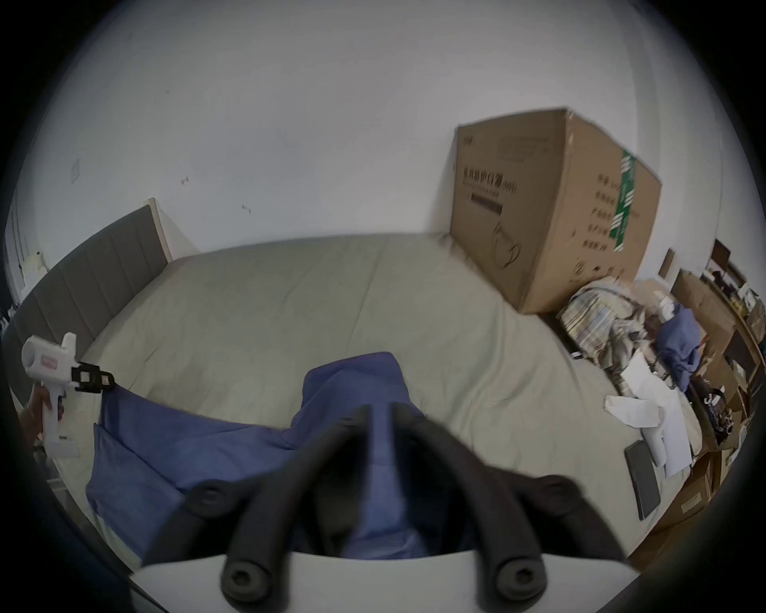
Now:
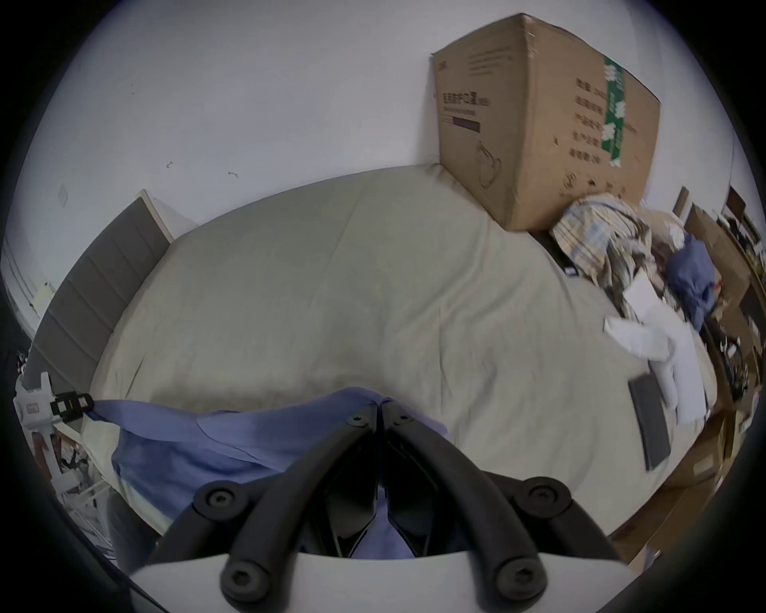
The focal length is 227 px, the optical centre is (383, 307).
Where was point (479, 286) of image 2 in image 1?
[501, 373]
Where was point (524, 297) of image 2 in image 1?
[539, 383]
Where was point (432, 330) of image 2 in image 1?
[464, 418]
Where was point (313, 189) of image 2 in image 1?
[326, 244]
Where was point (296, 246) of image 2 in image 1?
[314, 310]
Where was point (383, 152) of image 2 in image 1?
[398, 216]
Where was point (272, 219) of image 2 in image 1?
[284, 270]
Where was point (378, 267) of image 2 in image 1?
[406, 348]
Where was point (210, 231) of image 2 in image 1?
[213, 265]
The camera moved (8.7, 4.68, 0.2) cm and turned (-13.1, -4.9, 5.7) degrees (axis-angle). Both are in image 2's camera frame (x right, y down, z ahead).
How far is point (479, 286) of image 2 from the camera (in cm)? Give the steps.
Same point in image 1: (501, 373)
Lens distortion: too large to triangulate
Estimated depth ≈ 34.5 cm
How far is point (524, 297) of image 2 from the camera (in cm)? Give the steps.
Same point in image 1: (539, 383)
Lens distortion: too large to triangulate
Estimated depth ≈ 31.8 cm
